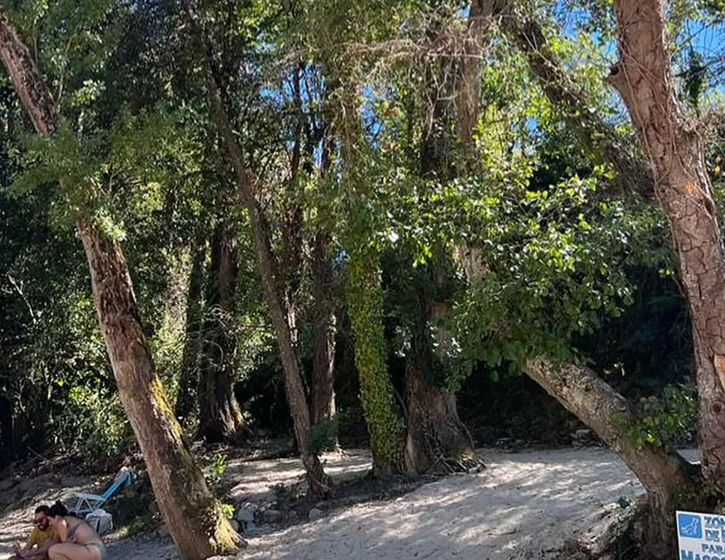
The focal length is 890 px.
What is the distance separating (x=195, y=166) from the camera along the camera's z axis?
1272cm

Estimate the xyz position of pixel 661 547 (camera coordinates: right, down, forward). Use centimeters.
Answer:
(209, 187, 626)

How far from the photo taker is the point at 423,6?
9.17 meters

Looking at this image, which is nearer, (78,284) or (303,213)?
(303,213)

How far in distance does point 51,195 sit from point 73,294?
432 cm

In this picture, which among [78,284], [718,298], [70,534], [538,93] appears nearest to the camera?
[718,298]

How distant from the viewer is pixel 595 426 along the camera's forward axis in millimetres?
6895

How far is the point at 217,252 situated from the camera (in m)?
14.8

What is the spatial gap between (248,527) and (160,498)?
1.85 metres

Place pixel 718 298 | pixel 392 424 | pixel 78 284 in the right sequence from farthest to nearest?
pixel 78 284 → pixel 392 424 → pixel 718 298

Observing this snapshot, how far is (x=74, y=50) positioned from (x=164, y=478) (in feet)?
16.0

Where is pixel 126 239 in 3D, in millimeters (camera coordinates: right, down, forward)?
(-3221, -553, 12224)

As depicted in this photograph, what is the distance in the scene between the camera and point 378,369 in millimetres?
11931

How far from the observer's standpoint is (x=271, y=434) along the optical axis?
17958 mm

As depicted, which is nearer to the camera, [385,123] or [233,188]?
[385,123]

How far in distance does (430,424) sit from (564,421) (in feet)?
10.9

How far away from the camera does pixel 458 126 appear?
844cm

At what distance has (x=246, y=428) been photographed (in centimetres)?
1751

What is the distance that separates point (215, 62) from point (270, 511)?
5946mm

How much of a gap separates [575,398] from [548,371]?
11.6 inches

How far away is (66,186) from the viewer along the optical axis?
9.13 m

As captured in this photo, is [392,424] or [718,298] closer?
[718,298]

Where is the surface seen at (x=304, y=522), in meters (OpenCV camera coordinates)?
(-0.68, 2.87, 10.60)
